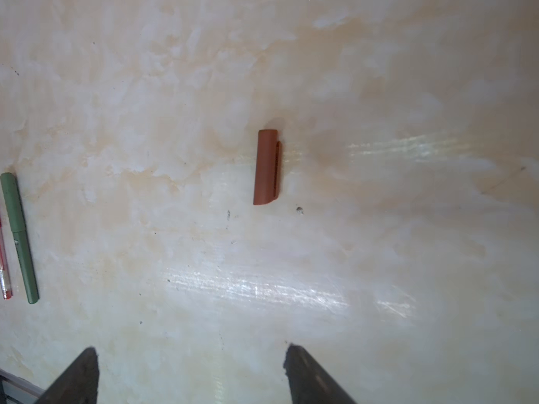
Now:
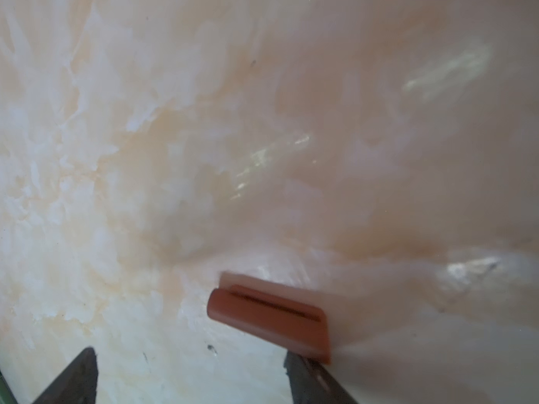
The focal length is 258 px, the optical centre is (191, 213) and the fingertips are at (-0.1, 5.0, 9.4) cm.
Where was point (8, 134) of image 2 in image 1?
out of view
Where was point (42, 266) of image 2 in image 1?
[153, 122]
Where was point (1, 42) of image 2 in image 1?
out of view
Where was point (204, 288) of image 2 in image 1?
[318, 162]
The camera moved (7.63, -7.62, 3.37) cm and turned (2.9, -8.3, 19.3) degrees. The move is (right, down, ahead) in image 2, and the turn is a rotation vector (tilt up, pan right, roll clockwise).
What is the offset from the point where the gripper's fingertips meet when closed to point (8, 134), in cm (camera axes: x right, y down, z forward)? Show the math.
Match in image 1: out of view, so can't triangulate
Depth by eye ≈ 13.9 cm
Right of the camera ≈ -9.9 cm
Down from the camera ≈ -4.0 cm
From the fingertips = (right, down, depth) - fingertips = (-9.9, -4.0, 13.9) - (-0.1, 5.0, 9.4) = (-9.8, -9.0, 4.5) cm
If I closed now, would that point be between the fingertips? no
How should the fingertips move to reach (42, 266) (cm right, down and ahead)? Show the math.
Match in image 1: (153, 122)
Lens distortion: small
Without the rotation = (153, 122) rotated by (-2.9, 8.3, -19.3) degrees = (165, 149)
Shift in x = 165 - 42 = 123 px
Pixels from centre = 165 - 191 = -26 px
Depth = (focal length · move right - pixels from centre · move ahead) / shift = (258 · 7.63 - (-26) · 3.37) / 123 = (1968.54 - (-87.62)) / 123 = 2056.16 / 123 = 16.7 cm
Right of the camera ≈ -9.7 cm
Down from the camera ≈ 3.2 cm
From the fingertips = (right, down, depth) - fingertips = (-9.7, 3.2, 16.7) - (-0.1, 5.0, 9.4) = (-9.6, -1.8, 7.3) cm
If I closed now, would that point be between the fingertips? no
